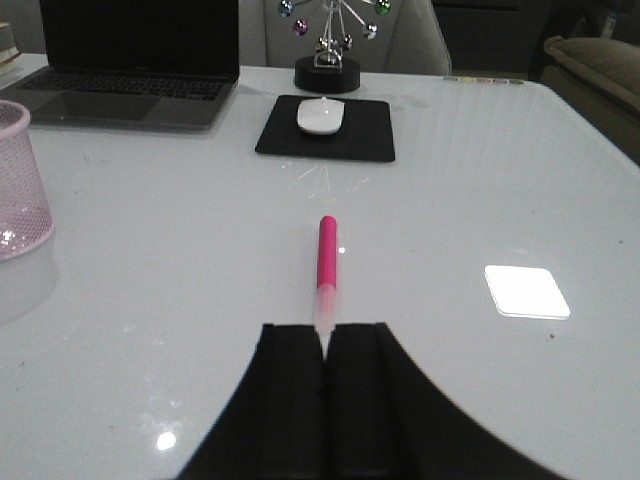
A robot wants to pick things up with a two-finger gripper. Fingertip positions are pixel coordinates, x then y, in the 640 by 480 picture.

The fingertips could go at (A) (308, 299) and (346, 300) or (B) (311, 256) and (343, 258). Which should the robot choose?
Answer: B

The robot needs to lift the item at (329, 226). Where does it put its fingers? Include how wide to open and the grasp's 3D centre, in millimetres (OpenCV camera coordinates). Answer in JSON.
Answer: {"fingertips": [[305, 258], [349, 261]], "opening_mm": 36, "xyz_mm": [9, 26, 402]}

